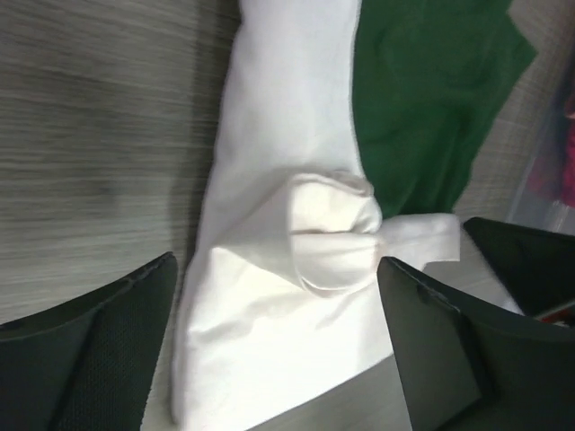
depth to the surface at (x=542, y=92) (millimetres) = 386
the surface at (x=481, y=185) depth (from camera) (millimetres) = 385
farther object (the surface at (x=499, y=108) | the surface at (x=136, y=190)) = surface at (x=499, y=108)
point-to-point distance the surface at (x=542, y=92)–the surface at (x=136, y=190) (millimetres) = 435
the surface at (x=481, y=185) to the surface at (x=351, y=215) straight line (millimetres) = 241
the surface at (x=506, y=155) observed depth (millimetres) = 396
